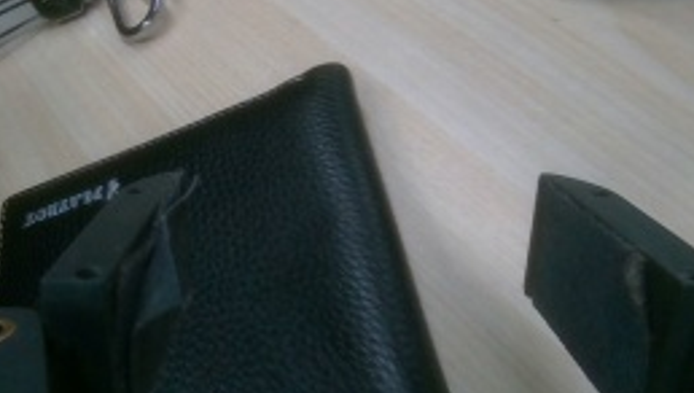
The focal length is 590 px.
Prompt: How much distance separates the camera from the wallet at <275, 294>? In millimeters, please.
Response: 136 mm.

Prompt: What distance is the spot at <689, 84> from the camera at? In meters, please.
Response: 0.151 m.

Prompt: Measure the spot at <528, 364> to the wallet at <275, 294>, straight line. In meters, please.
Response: 0.058 m.

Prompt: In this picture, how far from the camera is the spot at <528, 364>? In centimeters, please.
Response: 13.4 cm.

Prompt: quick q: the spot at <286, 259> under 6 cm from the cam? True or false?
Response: False.

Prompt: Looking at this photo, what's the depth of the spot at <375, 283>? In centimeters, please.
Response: 13.2 cm.

